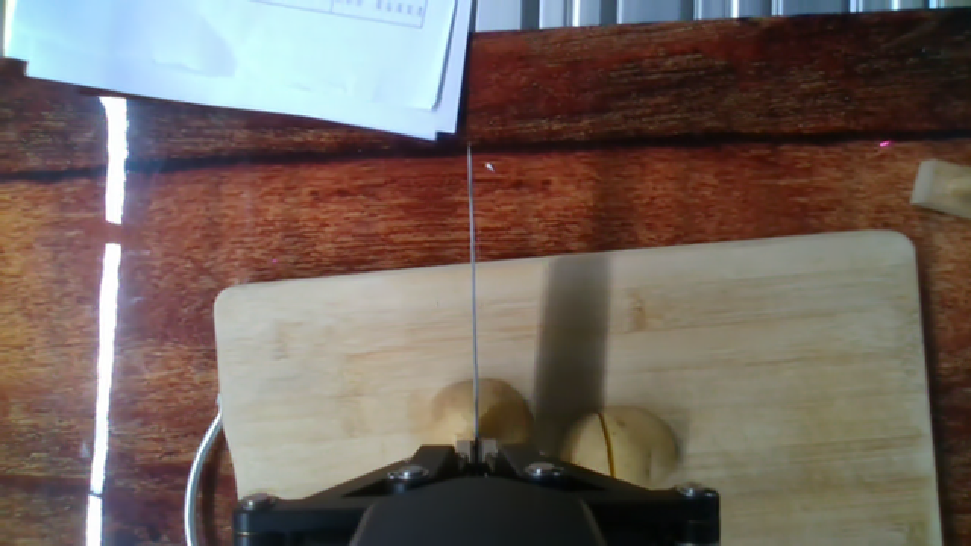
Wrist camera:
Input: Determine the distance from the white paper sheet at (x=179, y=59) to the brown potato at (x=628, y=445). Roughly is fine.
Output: Just about 11 in.
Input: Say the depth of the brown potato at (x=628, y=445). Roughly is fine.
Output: Roughly 12 in.
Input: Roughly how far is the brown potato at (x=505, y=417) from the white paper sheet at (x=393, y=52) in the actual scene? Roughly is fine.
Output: Approximately 7 in.
